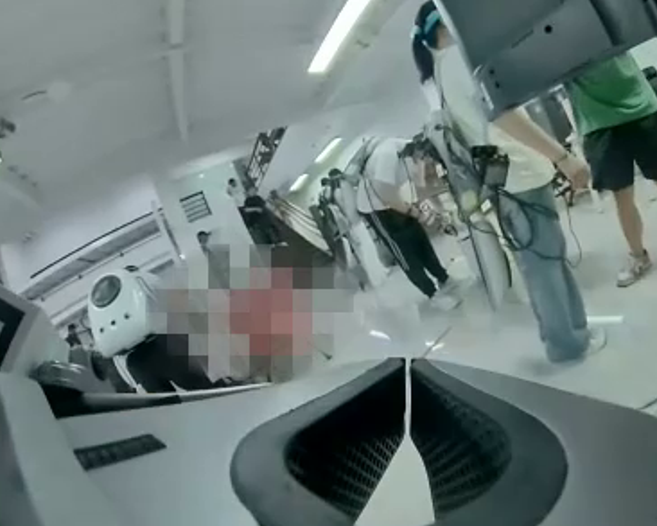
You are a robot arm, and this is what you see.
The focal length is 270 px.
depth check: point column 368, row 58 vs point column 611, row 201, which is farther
It's point column 368, row 58.

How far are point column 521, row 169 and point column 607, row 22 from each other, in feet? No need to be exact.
I get 2 feet.

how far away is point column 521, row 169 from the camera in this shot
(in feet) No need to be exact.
That's 2 feet.

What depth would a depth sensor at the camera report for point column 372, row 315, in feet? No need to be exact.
Looks like 9 feet.

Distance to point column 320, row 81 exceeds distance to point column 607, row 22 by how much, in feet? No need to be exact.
Point column 320, row 81 is farther by 10 feet.

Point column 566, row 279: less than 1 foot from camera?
No

